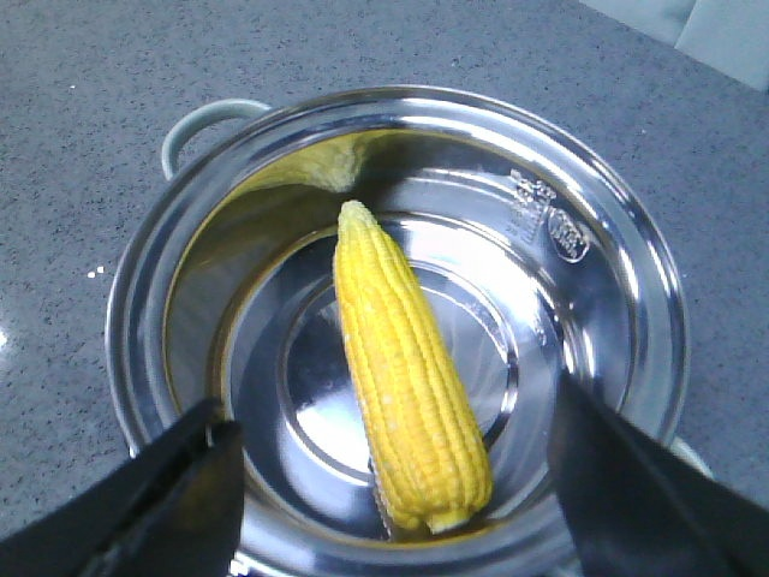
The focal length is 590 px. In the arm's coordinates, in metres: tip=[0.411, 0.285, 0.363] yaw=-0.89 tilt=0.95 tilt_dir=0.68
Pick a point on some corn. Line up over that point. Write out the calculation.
Corn: pixel (425, 444)
Spot straight below the gripper: (396, 542)
Offset right in the picture ≈ 0.014 m
Offset up in the picture ≈ 0.043 m
Picture right, in the arm's axes = (cos(yaw), sin(yaw)) = (cos(-0.89), sin(-0.89)) = (0.629, -0.777)
Picture up, in the arm's axes = (-sin(yaw), cos(yaw)) = (0.777, 0.629)
Move = offset right × picture right + offset up × picture up = 0.014 × (0.629, -0.777) + 0.043 × (0.777, 0.629) = (0.042, 0.016) m
New position = tip + move = (0.411, 0.285) + (0.042, 0.016) = (0.453, 0.301) m
Length of the move = √(0.042² + 0.016²) = 0.045 m
Lined up before the move (within 0.02 m)? 0.045 ≥ 0.02, so no
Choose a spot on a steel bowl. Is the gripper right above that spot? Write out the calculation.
Steel bowl: pixel (543, 265)
Spot straight below the gripper: (396, 542)
Offset right in the picture ≈ 0.082 m
Offset up in the picture ≈ 0.141 m
Picture right, in the arm's axes = (cos(yaw), sin(yaw)) = (cos(-0.89), sin(-0.89)) = (0.629, -0.777)
Picture up, in the arm's axes = (-sin(yaw), cos(yaw)) = (0.777, 0.629)
Move = offset right × picture right + offset up × picture up = 0.082 × (0.629, -0.777) + 0.141 × (0.777, 0.629) = (0.161, 0.025) m
New position = tip + move = (0.411, 0.285) + (0.161, 0.025) = (0.572, 0.310) m
Length of the move = √(0.161² + 0.025²) = 0.163 m
Lined up (within 0.02 m)? 0.163 ≥ 0.02, so no
